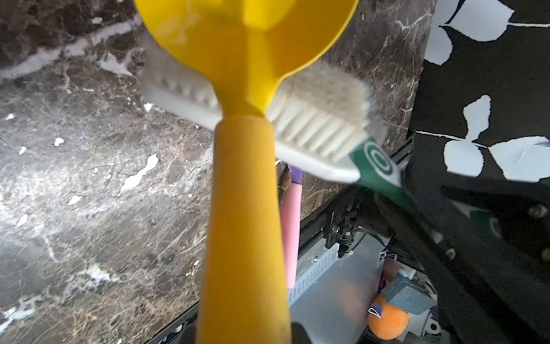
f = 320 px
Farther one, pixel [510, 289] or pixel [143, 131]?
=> pixel [143, 131]
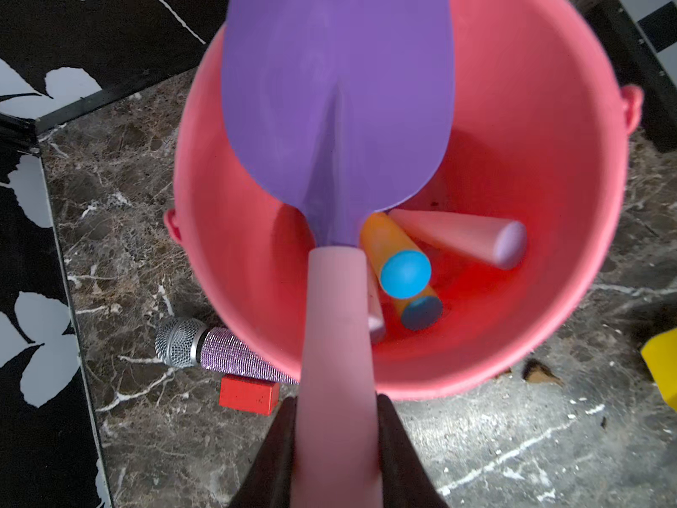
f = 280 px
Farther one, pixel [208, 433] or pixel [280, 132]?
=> pixel [208, 433]
